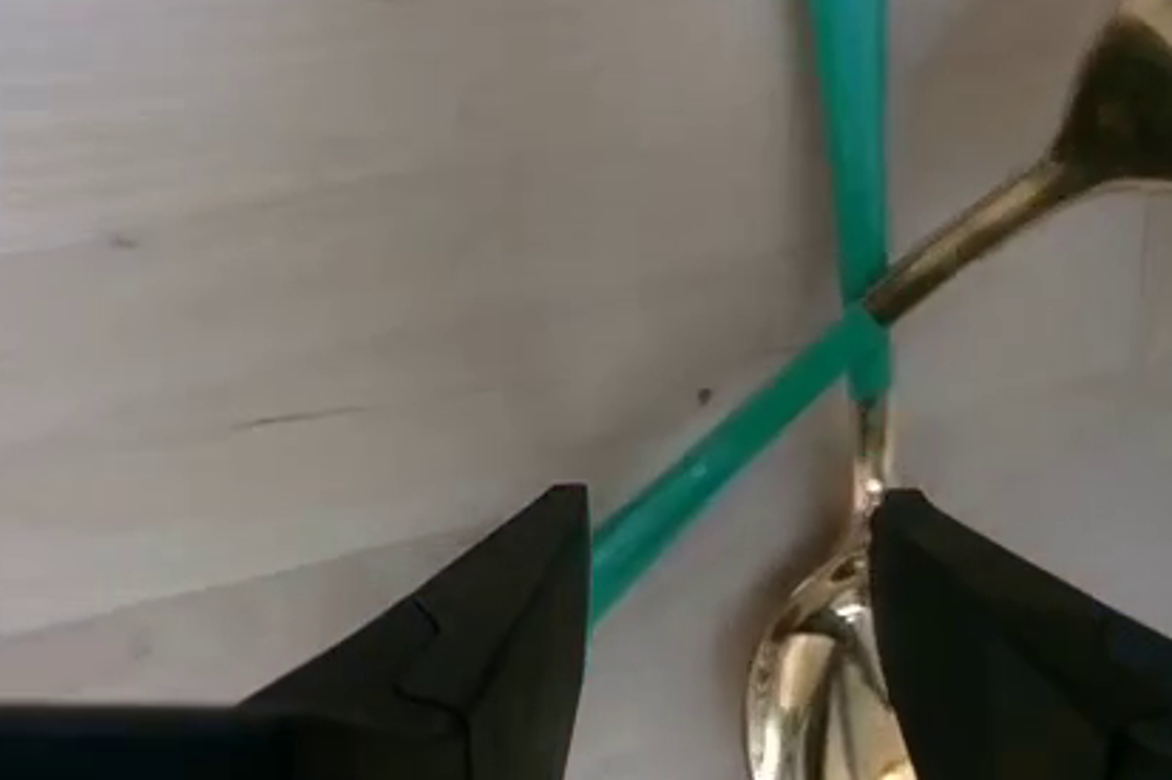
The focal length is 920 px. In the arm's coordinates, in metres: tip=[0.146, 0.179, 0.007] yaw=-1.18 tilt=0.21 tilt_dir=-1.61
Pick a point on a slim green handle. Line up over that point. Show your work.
Slim green handle: pixel (648, 523)
Spot straight below the gripper: (699, 449)
Error right in the picture: about -0.008 m
Error up in the picture: about -0.011 m
Picture right, in the arm's axes = (cos(yaw), sin(yaw)) = (cos(-1.18), sin(-1.18)) = (0.381, -0.925)
Picture up, in the arm's axes = (-sin(yaw), cos(yaw)) = (0.925, 0.381)
Move = error right * picture right + error up * picture up = -0.008 * (0.381, -0.925) + (-0.011) * (0.925, 0.381) = (-0.013, 0.003) m
Target = tip + move = (0.146, 0.179) + (-0.013, 0.003) = (0.133, 0.182) m
Length of the move = sqrt((-0.013)^2 + 0.003^2) = 0.013 m
Lined up before moving (within 0.02 m)? 0.013 < 0.02, so yes
